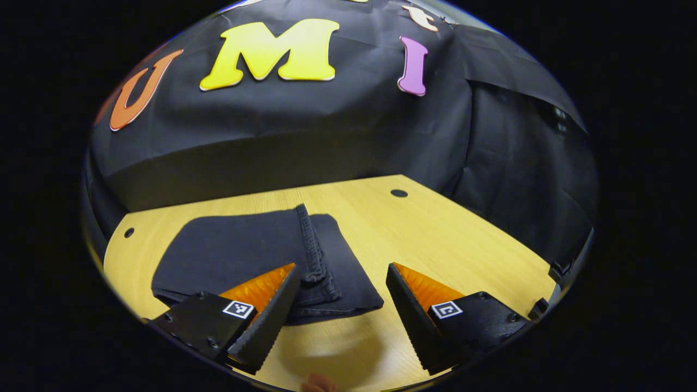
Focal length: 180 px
* **the surface at (390, 134) or the surface at (425, 252) nearer camera:** the surface at (425, 252)
* **the surface at (386, 160) or the surface at (298, 174) nearer camera:** the surface at (298, 174)
* **the surface at (251, 148) or the surface at (493, 164) nearer camera:** the surface at (251, 148)
* **lens-to-surface at (476, 273) distance:** 217 mm
* **est. distance the surface at (493, 164) to the surface at (386, 160):** 504 mm
* **dist the surface at (425, 252) to the surface at (251, 148):** 463 mm
* **dist the surface at (476, 273) to the surface at (298, 174):** 505 mm
